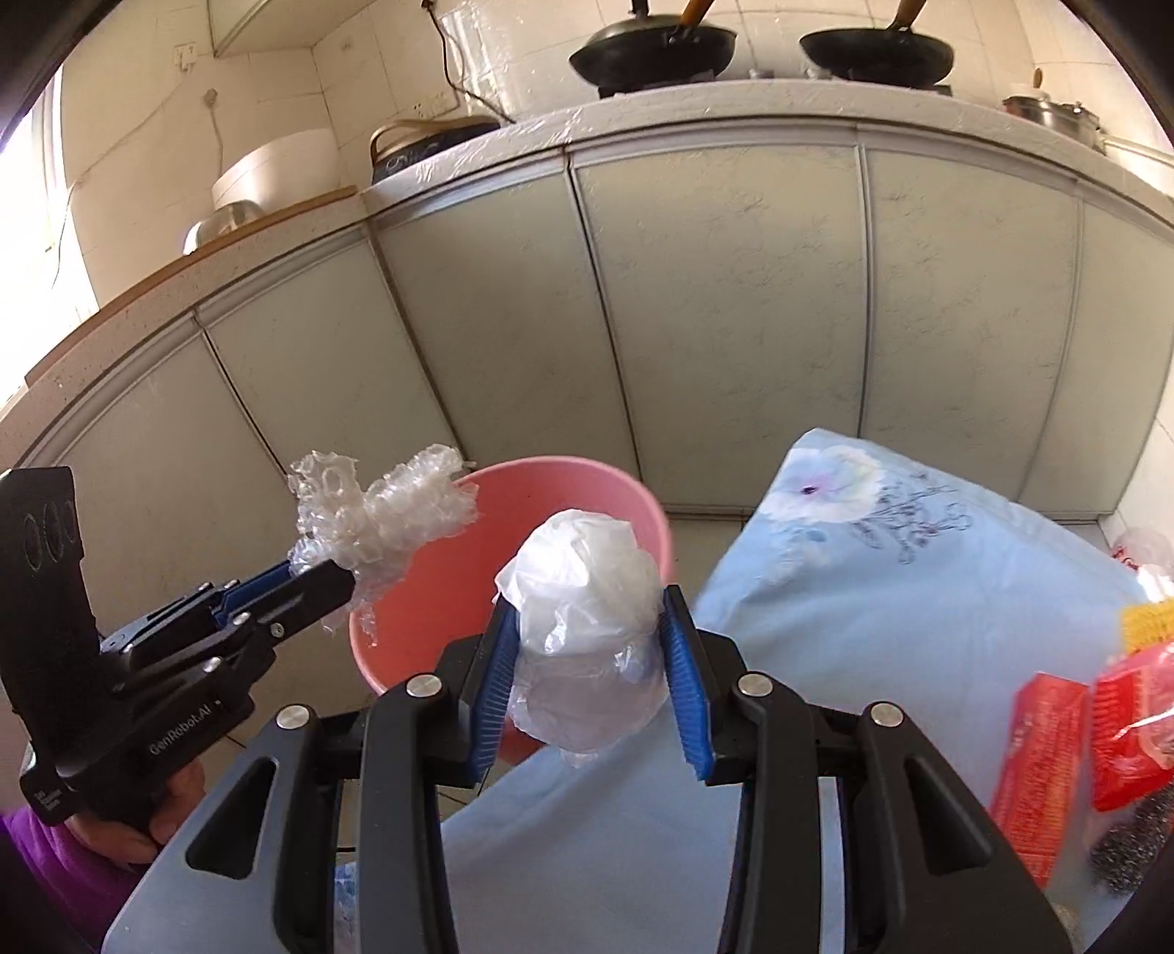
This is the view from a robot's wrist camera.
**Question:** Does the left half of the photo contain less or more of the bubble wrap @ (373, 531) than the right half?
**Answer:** more

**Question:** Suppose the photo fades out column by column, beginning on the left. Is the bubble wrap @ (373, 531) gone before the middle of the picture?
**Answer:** yes

